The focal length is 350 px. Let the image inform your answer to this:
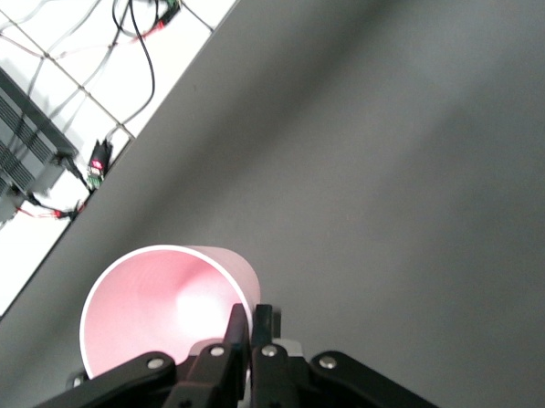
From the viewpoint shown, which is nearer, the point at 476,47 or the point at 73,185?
the point at 476,47

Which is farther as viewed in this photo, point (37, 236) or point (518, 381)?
point (37, 236)

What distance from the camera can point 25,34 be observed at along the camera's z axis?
26.13 inches

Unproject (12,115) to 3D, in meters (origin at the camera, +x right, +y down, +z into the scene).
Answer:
(-0.465, -0.158, 0.620)

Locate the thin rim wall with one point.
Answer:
[254, 285]

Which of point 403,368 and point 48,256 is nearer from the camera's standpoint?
point 403,368

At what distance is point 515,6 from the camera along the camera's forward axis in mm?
496

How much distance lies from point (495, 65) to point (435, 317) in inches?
15.36

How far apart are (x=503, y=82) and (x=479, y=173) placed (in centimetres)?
13.3

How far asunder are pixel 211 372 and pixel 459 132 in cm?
54.1

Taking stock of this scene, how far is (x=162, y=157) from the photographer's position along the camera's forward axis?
633 mm

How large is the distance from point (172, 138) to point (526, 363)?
681 millimetres

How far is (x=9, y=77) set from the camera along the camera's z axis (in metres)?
0.670

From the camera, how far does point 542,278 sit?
0.527m

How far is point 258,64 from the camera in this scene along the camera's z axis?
579 millimetres

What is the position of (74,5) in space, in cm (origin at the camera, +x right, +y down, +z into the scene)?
(-36.1, -36.3, 63.5)

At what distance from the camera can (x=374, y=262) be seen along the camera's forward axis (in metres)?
0.576

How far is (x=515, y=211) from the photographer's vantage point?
52.5 cm
